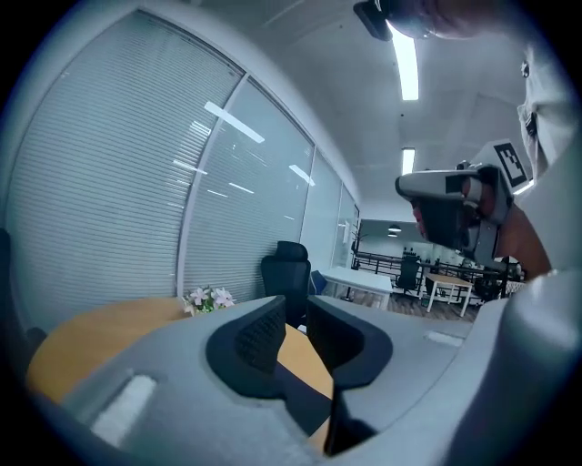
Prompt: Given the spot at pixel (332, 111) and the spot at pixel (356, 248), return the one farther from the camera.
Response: the spot at pixel (356, 248)

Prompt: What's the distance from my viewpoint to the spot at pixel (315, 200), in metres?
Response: approximately 1.72 m

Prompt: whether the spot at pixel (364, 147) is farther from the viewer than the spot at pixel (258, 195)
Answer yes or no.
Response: yes

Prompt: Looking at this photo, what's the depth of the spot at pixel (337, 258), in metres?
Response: approximately 2.68 m

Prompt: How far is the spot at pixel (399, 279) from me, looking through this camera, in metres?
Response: approximately 2.96 m

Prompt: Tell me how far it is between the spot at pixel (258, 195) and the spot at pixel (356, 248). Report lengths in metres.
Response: approximately 2.67 m

